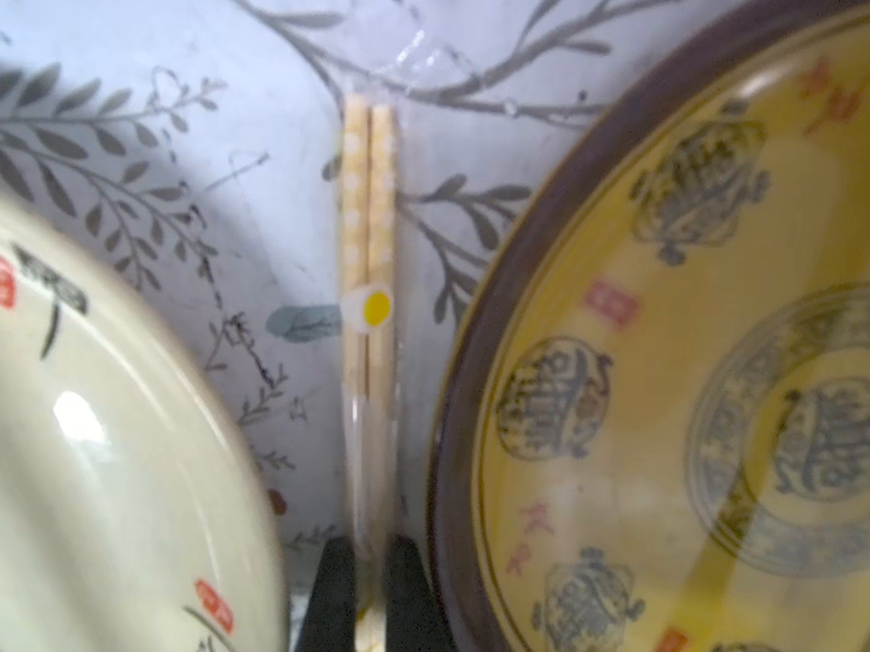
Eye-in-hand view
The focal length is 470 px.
Query: What's the left/right, up/down, in/out move that gets the jaws onto the yellow plate at pixel <761, 337>?
Result: Right by 6.8 cm, up by 4.6 cm, forward by 0.9 cm
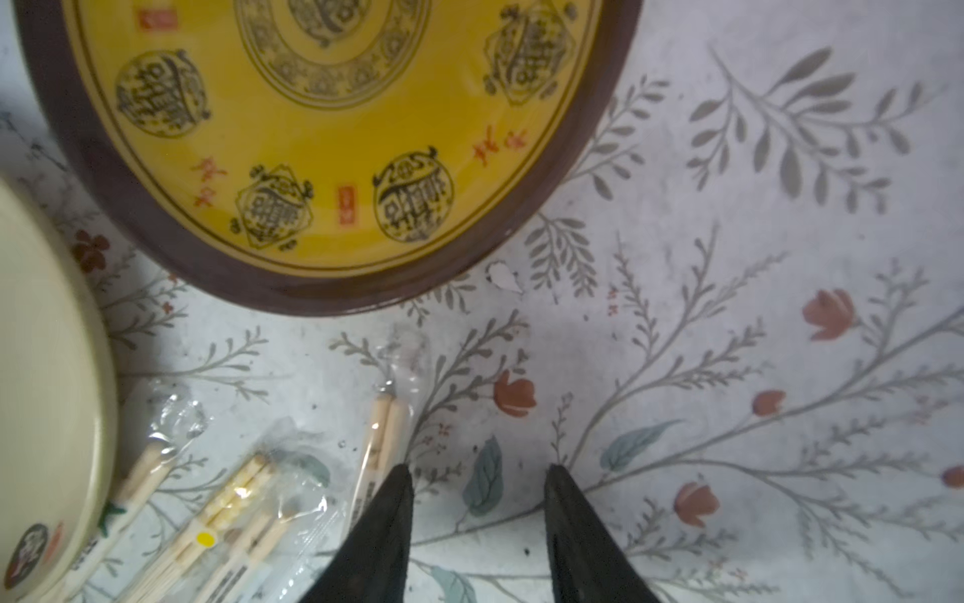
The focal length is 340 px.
Query: What's the left/right, up/down, in/out move that gets the jaws onto the packaging at pixel <272, 509>?
Result: Left by 6.9 cm, down by 2.2 cm, forward by 0.7 cm
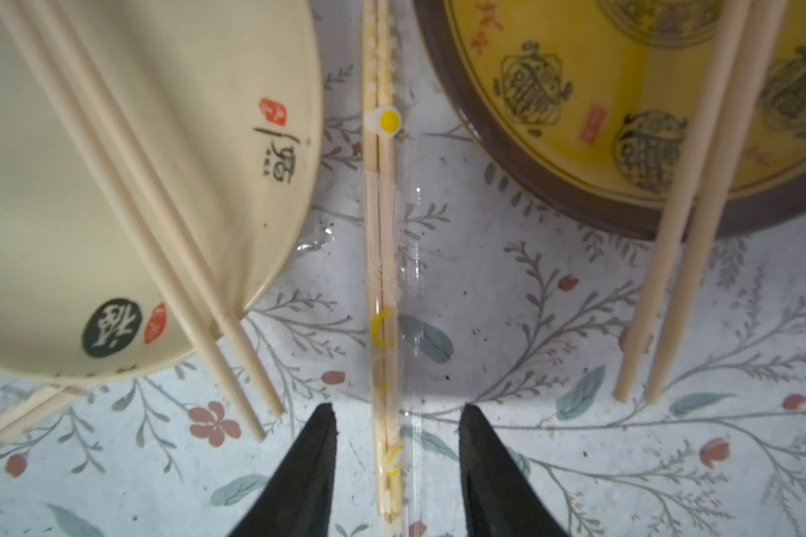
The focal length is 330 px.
Query: What's the left/right, up/down, in/out move that gets the jaws onto the yellow plate at pixel <193, 26>?
Result: Left by 5.8 cm, up by 9.7 cm, forward by 4.4 cm
